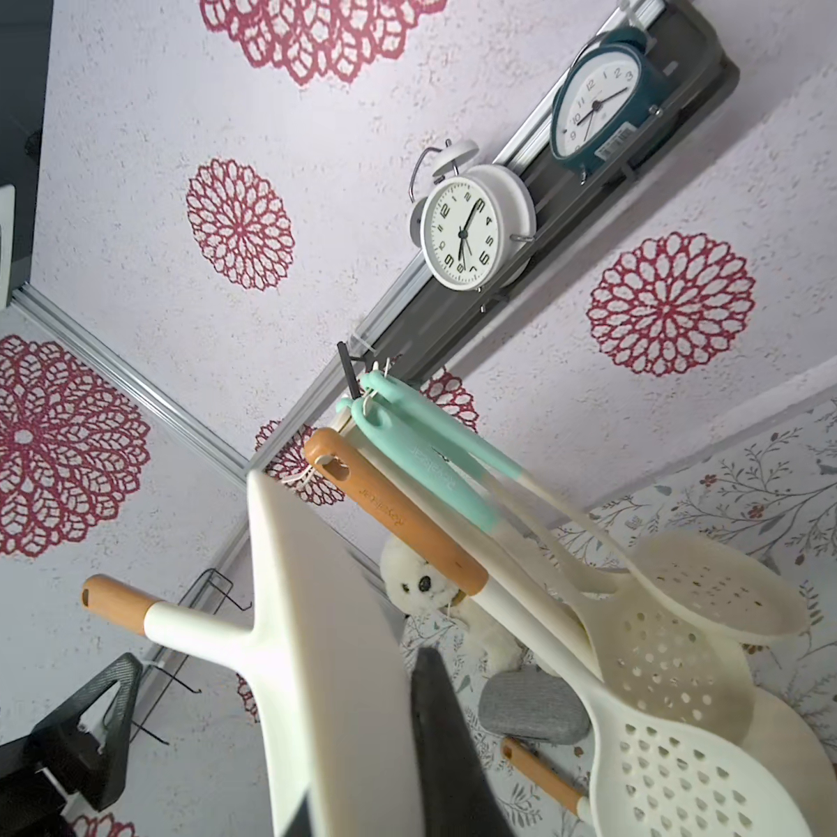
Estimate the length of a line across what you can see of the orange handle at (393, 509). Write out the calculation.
Real span ≈ 12.7 cm
Opposite edges: (310, 437), (483, 588)
Span in pixels = √((483 - 310)² + (588 - 437)²) = 230 px
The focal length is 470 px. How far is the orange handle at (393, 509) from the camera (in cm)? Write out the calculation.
Depth = focal length × real span / span in pixels = 470 × 12.7 / 230 = 26.0 cm
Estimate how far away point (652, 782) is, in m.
0.283
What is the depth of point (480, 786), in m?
0.062
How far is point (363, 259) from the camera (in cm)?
63.1
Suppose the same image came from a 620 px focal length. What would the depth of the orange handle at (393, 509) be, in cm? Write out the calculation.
Depth = focal length × real span / span in pixels = 620 × 12.7 / 230 = 34.2 cm
